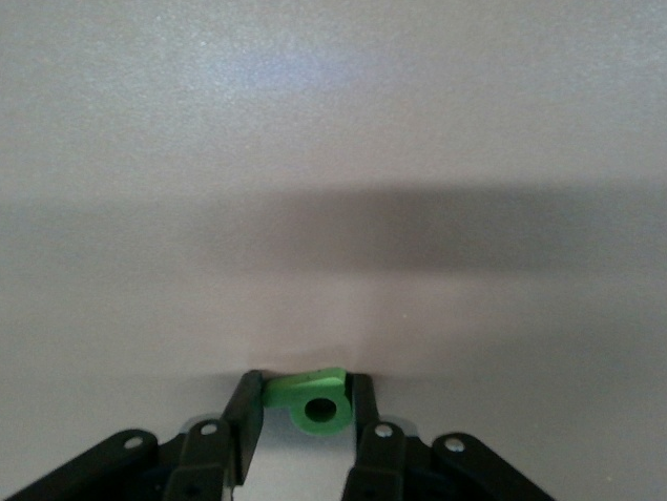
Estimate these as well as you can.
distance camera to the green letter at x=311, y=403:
6in.
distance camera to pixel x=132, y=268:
6in.
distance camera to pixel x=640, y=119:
5in.
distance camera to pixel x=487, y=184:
5in.
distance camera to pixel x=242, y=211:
6in.
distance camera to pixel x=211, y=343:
6in.
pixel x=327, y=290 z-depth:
6in.
